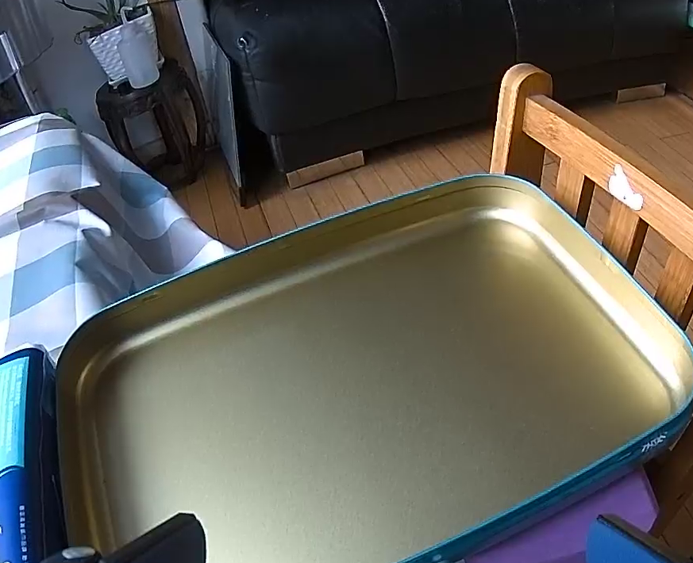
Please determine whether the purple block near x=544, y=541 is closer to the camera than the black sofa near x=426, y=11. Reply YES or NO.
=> YES
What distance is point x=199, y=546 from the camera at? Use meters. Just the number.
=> 0.114
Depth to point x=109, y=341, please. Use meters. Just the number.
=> 0.324
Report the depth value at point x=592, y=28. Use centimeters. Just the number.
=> 102.2
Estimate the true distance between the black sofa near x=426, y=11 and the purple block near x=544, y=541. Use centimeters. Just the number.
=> 92.0
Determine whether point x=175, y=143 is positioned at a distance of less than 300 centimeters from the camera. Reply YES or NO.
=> YES
